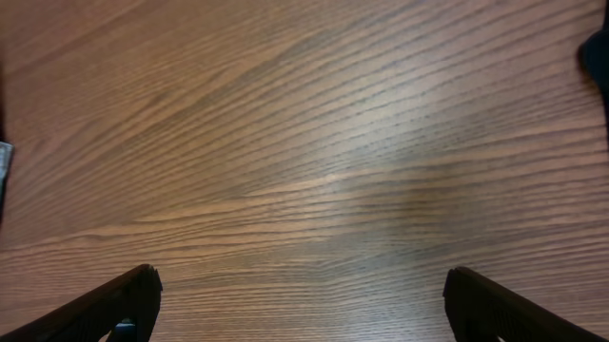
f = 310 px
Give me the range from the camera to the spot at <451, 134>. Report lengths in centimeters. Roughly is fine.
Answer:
24 cm
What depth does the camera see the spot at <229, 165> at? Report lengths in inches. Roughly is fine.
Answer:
12 in
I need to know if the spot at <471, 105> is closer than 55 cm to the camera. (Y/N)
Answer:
Y
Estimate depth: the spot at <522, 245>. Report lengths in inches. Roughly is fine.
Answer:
9 in
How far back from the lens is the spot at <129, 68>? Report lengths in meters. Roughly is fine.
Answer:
0.32 m
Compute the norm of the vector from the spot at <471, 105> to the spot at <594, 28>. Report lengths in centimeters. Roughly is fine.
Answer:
9 cm
